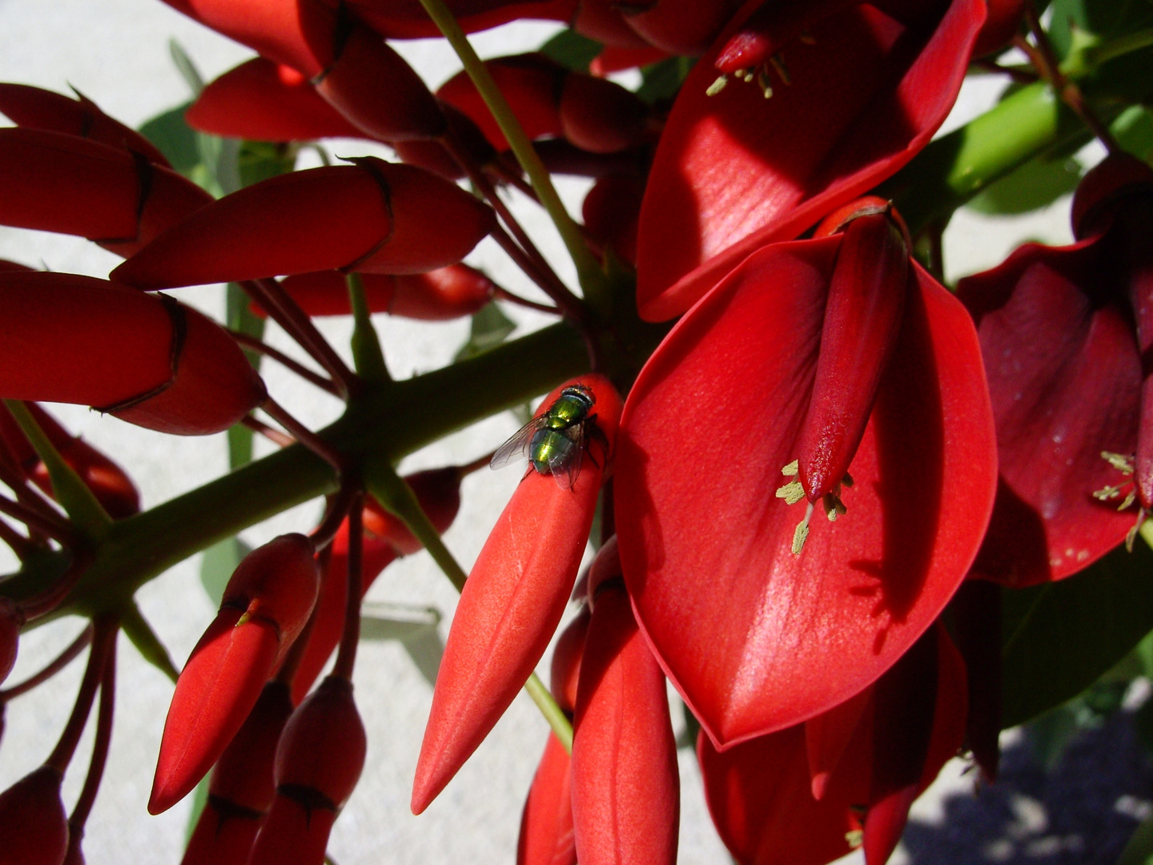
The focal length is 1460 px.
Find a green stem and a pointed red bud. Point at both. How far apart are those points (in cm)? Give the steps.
Green stem: at (455, 572), depth ≈ 15.9 cm
Pointed red bud: at (516, 597), depth ≈ 12.8 cm
Offset in the image plane ≈ 0.8 cm
Depth offset = 15.9 - 12.8 = 3.1 cm
Straight-line distance = √(offset in the image plane² + depth offset²) = √(0.8² + 3.1²) = 3.2 cm
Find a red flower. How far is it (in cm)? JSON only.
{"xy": [837, 430], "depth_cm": 12.5}
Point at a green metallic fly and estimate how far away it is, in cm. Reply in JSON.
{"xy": [556, 437], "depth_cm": 13.0}
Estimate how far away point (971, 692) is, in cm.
15.2
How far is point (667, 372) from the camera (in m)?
0.131
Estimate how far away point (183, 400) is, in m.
0.136
